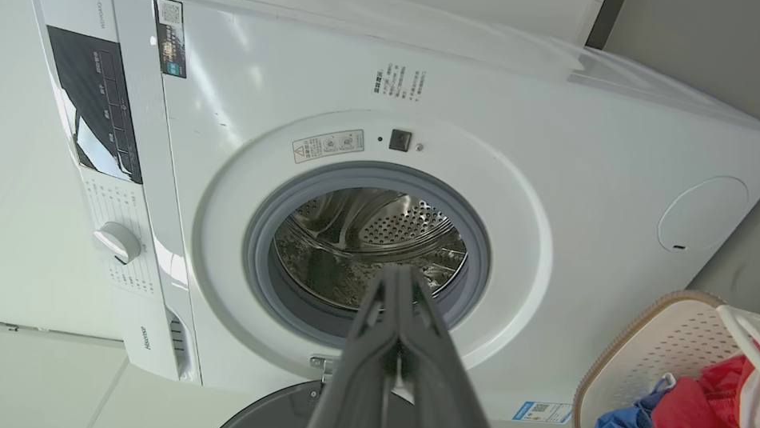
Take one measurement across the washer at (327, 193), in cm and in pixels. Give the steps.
Actual size ≈ 80.7 cm
Edge pixels: (93, 236), (748, 116)
Apparent size = √((748 − 93)² + (236 − 116)²) = 666 px
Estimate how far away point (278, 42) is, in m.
0.360
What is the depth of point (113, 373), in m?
1.371
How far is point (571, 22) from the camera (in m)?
0.875
